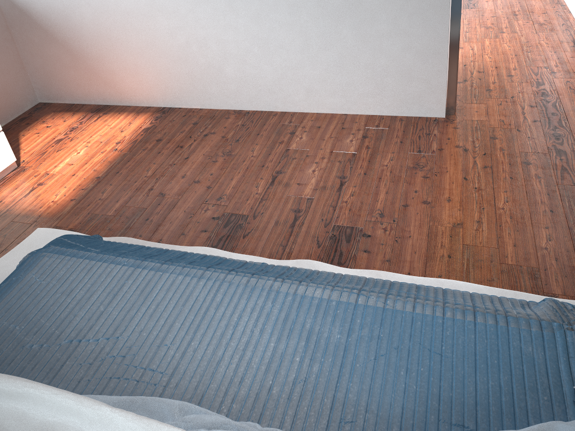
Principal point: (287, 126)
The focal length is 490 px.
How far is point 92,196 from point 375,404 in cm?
191

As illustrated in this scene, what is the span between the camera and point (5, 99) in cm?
349

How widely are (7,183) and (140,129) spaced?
2.65ft

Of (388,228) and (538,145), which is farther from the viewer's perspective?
(538,145)

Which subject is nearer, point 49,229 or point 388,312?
point 388,312

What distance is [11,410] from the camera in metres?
1.19

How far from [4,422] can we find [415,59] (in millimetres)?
2349

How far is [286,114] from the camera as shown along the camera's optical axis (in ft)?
10.2

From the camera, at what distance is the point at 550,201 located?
212 cm

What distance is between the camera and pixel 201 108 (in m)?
3.34

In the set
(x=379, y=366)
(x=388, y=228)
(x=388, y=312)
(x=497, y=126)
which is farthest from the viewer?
(x=497, y=126)

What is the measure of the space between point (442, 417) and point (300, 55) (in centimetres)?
213

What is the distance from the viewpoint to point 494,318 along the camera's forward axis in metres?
1.31

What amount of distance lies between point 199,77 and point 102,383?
218 cm

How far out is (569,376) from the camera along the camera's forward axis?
3.78 feet

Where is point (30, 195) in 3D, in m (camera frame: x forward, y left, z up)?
(2.66, 1.39, -0.37)

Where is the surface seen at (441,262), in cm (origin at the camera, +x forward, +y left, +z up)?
(190, -59, -53)

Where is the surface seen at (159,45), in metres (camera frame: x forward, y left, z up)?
(3.19, 0.83, 0.53)

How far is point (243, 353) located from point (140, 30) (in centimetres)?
238

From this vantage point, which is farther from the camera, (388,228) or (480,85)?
(480,85)

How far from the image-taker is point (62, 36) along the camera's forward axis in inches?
134

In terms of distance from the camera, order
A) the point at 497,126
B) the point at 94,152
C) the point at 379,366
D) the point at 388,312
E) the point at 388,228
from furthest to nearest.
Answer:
the point at 94,152 > the point at 497,126 > the point at 388,228 > the point at 388,312 > the point at 379,366

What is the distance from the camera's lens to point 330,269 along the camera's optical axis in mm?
1902
